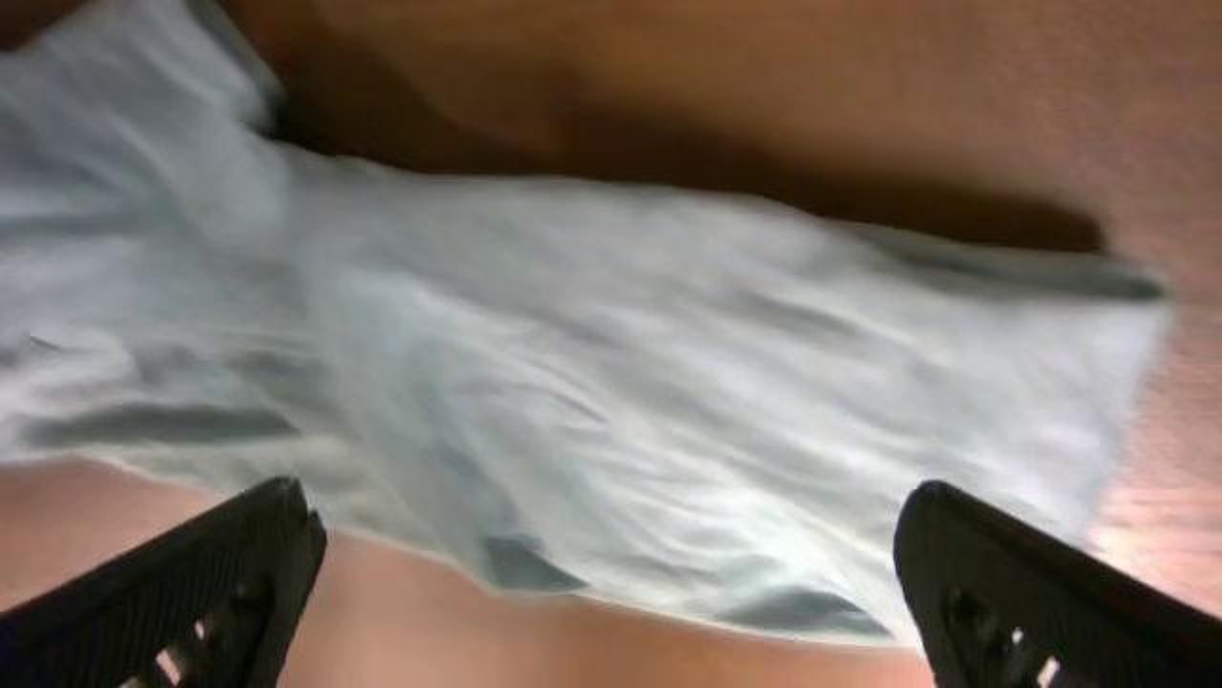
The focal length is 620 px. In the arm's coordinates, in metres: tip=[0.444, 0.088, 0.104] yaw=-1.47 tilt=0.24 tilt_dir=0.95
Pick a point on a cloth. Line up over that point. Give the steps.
Cloth: at (617, 390)
Going straight down, the gripper lands at: (657, 398)
Gap right in the picture: about -0.011 m
Gap up in the picture: about 0.002 m
Picture right, in the arm's axes = (cos(yaw), sin(yaw)) = (cos(-1.47), sin(-1.47)) = (0.101, -0.995)
Picture up, in the arm's axes = (-sin(yaw), cos(yaw)) = (0.995, 0.101)
Move = gap right * picture right + gap up * picture up = -0.011 * (0.101, -0.995) + 0.002 * (0.995, 0.101) = (0.001, 0.011) m
Target = tip + move = (0.444, 0.088) + (0.001, 0.011) = (0.445, 0.099) m
Length of the move = sqrt(0.001^2 + 0.011^2) = 0.011 m
Lined up before moving (within 0.02 m)? 0.011 < 0.02, so yes
